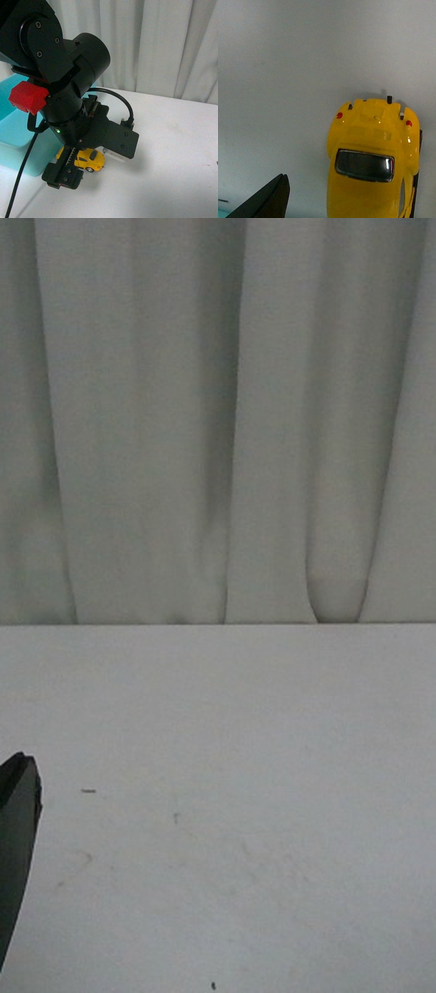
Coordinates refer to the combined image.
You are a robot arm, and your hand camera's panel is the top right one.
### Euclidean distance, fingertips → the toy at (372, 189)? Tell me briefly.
From the end effector fingertips to the toy at (372, 189) it is 1.0 cm.

